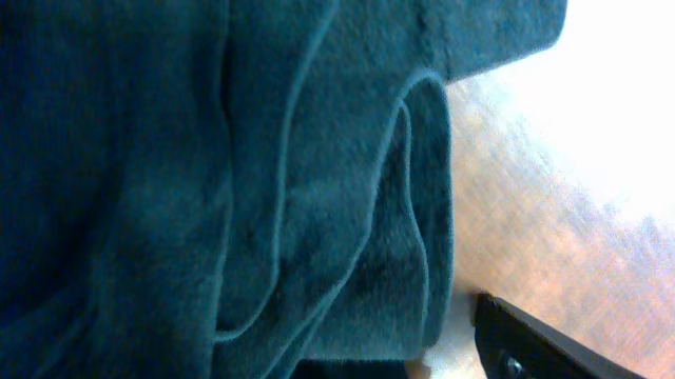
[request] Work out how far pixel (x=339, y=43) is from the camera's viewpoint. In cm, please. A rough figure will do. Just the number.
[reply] 6
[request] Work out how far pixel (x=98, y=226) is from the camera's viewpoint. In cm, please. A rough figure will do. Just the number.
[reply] 7
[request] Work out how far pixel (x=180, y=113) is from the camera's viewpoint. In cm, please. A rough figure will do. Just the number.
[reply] 7
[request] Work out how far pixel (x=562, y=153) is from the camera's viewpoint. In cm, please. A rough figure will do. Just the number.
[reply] 8
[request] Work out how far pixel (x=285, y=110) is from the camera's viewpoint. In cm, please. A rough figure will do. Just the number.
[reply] 6
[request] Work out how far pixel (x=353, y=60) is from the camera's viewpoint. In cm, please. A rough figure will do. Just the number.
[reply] 7
